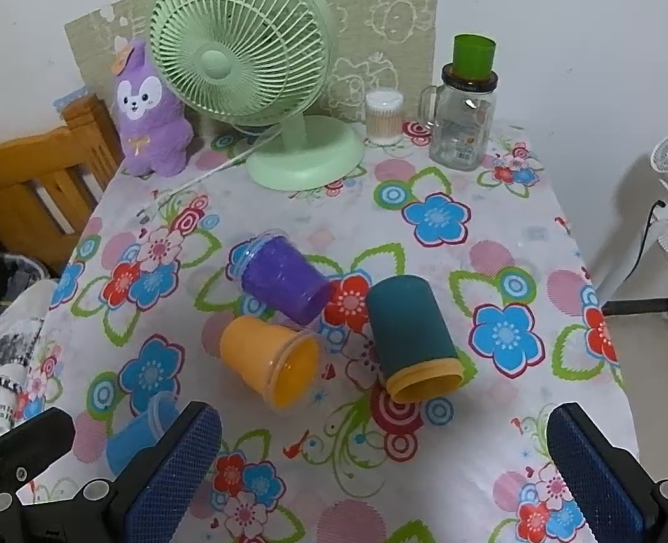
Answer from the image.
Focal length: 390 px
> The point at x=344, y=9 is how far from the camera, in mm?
Its depth is about 474 mm.
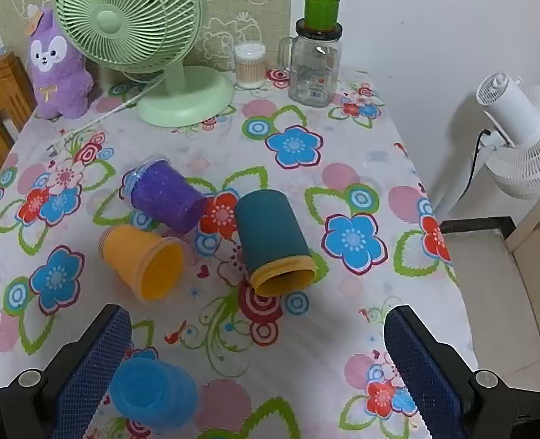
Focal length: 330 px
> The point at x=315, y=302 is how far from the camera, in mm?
Its depth is about 345 mm.
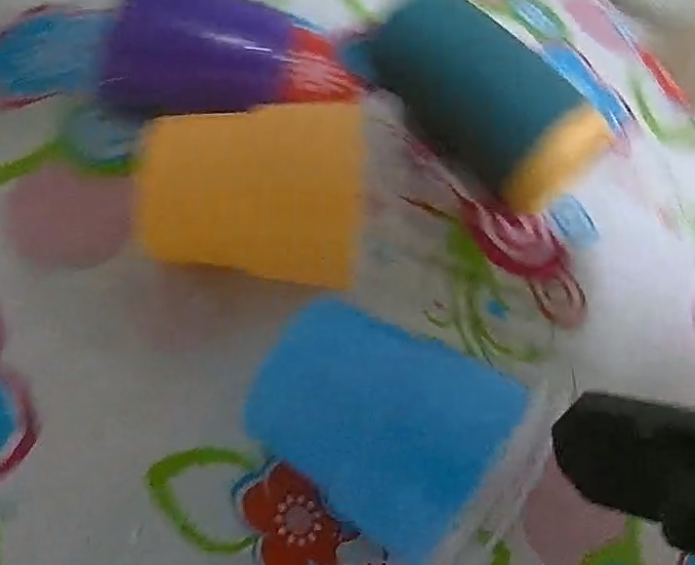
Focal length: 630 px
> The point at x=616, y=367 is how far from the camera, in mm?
Its depth is about 269 mm.
